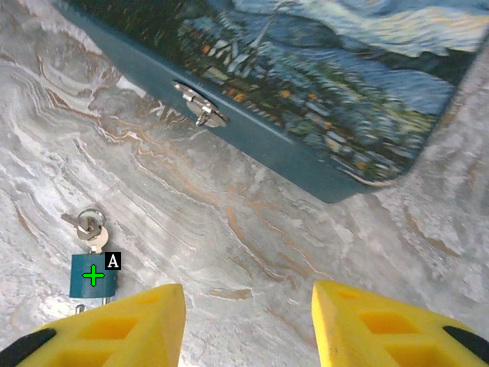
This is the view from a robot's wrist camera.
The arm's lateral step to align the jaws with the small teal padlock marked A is 8.7 cm left.
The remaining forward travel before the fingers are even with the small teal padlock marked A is 6.1 cm.
